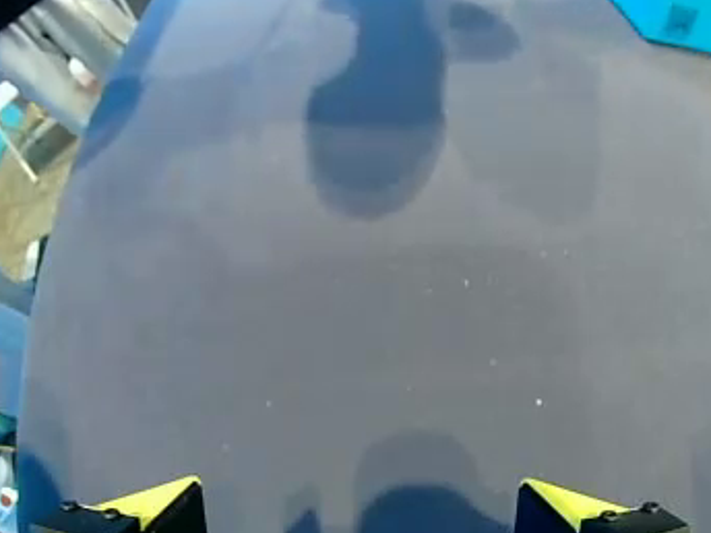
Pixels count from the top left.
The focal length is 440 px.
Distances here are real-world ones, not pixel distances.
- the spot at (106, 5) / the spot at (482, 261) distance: 132.1cm.
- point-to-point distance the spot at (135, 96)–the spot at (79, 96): 95.1cm.
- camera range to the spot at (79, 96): 107.8cm.
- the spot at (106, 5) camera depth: 95.7cm.
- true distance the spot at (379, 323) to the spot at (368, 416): 5.7cm.
